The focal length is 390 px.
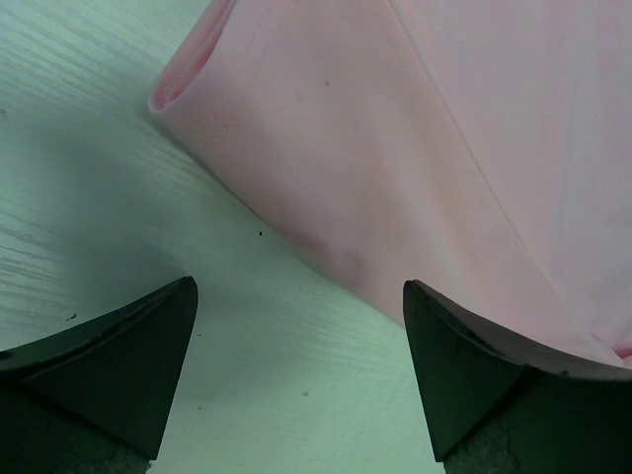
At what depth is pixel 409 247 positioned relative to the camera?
0.647ft

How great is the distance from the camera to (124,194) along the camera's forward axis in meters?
0.135

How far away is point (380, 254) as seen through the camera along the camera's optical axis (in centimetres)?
19.1

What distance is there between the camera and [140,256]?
0.142 metres

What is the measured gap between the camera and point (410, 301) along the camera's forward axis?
141 millimetres

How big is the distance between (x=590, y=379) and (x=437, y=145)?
0.503 feet

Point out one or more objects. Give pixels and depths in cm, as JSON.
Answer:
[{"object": "table", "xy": [80, 178], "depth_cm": 12.7}]

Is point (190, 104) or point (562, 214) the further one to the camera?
point (562, 214)

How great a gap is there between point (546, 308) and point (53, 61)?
0.985 feet

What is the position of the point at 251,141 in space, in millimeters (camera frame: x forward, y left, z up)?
(149, 24, 38)

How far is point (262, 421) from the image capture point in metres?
0.187

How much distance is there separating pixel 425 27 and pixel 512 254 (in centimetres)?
14.1

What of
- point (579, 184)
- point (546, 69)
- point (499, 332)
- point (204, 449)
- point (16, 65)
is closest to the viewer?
point (499, 332)

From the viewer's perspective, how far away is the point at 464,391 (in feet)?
0.292

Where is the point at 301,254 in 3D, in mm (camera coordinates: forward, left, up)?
(172, 5, -6)

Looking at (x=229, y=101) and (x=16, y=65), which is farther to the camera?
(x=229, y=101)

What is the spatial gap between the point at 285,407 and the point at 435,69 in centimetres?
17.5

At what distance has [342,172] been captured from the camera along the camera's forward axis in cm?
16.9
